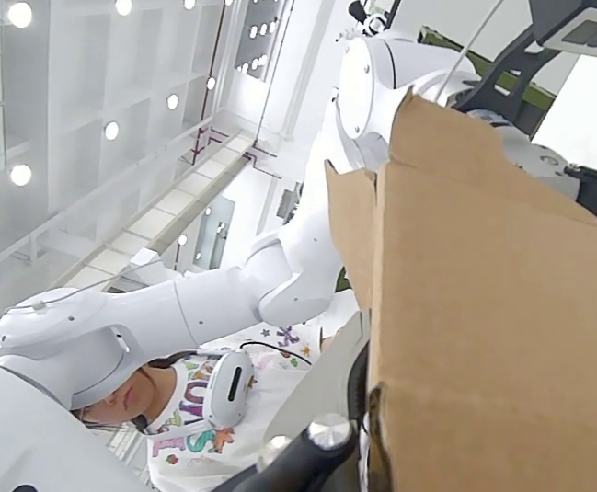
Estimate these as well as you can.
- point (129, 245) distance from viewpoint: 6.3 metres
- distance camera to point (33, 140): 5.3 metres
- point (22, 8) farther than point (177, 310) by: 4.2 metres
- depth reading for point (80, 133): 5.7 metres
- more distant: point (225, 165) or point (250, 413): point (225, 165)
